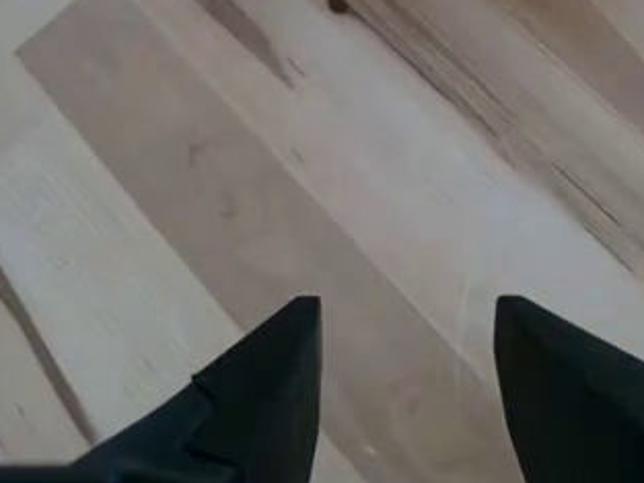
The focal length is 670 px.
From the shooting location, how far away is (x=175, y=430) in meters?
0.06

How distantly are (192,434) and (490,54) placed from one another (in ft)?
0.58

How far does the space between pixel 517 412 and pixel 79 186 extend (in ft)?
0.56

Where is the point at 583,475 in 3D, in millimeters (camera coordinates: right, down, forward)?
(30, 27, 75)

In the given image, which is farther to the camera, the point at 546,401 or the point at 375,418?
the point at 375,418

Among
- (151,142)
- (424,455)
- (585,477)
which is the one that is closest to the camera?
(585,477)

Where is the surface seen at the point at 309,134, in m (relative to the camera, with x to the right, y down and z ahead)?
(-0.004, -0.034, 0.211)

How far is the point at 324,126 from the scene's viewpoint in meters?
0.21

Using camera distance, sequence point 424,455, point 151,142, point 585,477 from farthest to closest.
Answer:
point 151,142 > point 424,455 > point 585,477

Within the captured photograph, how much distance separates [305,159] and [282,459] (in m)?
0.14

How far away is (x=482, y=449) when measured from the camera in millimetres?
186

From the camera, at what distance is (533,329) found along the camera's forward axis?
0.09 meters

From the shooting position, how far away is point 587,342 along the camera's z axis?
8.5 cm

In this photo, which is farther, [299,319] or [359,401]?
[359,401]

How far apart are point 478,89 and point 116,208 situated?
0.396 feet

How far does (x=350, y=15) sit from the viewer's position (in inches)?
8.56

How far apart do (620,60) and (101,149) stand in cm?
16.8

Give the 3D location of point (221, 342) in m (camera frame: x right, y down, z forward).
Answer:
(-0.030, 0.030, 0.202)

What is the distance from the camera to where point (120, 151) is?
21.9 centimetres

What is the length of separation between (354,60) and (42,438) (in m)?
0.15

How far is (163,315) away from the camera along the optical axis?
20.7 cm

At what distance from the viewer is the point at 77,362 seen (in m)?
0.21
